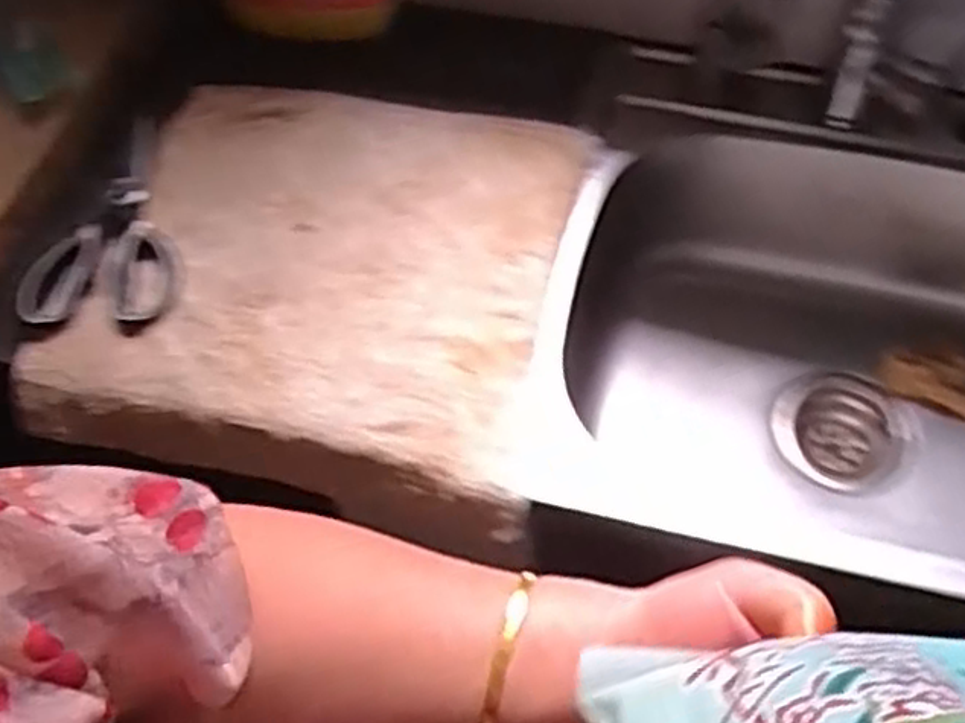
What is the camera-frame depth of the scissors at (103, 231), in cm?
69.3
